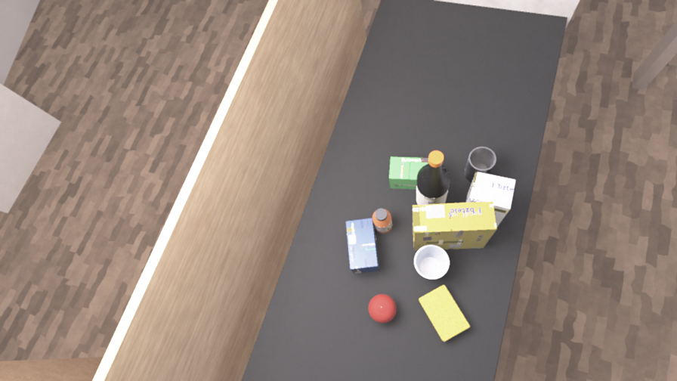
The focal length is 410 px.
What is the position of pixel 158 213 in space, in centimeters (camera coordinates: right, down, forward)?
(-91.9, 11.7, 210.5)

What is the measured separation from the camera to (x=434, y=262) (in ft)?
3.502

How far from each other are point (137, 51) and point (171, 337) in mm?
2193

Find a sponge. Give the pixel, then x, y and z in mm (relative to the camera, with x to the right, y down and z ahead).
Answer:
(443, 313), at (254, 296, 996)

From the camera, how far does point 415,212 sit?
93.0 cm

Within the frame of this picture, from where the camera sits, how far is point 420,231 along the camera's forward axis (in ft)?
2.993

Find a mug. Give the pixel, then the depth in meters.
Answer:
[480,162], 1.135 meters

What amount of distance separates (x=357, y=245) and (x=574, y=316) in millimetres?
1121

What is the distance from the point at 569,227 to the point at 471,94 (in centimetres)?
90.5

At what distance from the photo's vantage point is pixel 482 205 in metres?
0.909

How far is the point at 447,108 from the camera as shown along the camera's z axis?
1.217 metres

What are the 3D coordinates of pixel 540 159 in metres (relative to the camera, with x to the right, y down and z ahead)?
(0.917, -0.139, 1.872)

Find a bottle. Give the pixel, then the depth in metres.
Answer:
(433, 181), 0.914 metres

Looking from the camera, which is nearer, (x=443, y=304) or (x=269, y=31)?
(x=269, y=31)

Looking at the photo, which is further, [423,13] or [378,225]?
[423,13]

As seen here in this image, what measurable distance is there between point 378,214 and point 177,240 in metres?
0.473

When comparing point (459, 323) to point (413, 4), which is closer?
point (459, 323)

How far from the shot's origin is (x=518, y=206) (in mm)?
1085

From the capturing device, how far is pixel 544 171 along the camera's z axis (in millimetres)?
1851

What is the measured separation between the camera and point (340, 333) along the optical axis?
1049 millimetres

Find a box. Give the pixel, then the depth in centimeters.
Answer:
(493, 193), 94.9 centimeters
